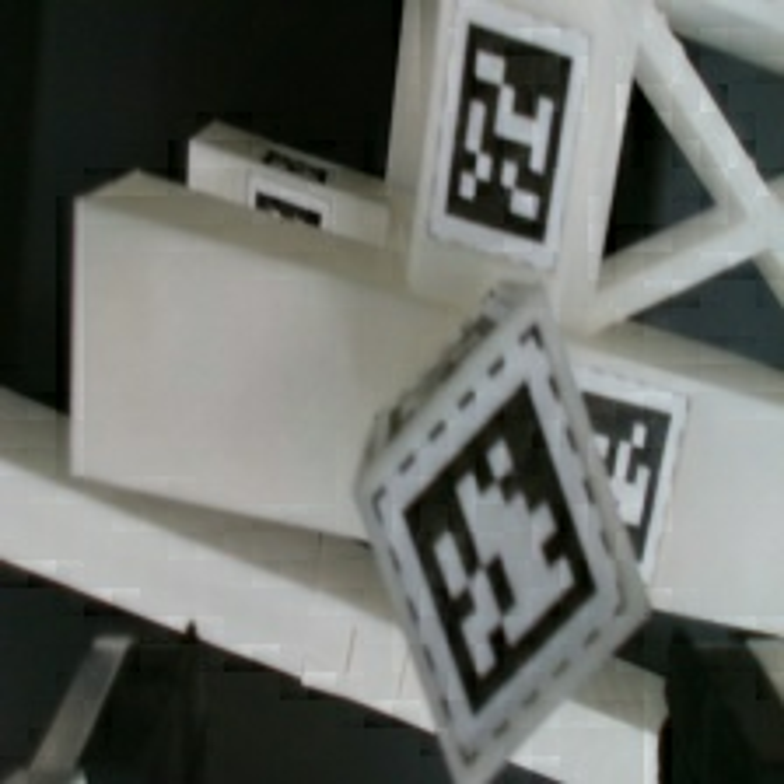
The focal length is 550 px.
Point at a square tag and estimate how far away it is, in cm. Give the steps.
Pixel: (509, 134)
Edge pixels: (442, 124), (570, 144)
Size in the image = sqrt((570 - 442)^2 + (144 - 124)^2) = 130 px
Real size: about 2.4 cm
Distance from the camera = focal length * real size / size in the image = 550 * 2.4 / 130 = 10.2 cm
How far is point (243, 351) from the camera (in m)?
0.10
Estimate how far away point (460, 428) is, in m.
0.07
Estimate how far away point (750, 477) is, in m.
0.12
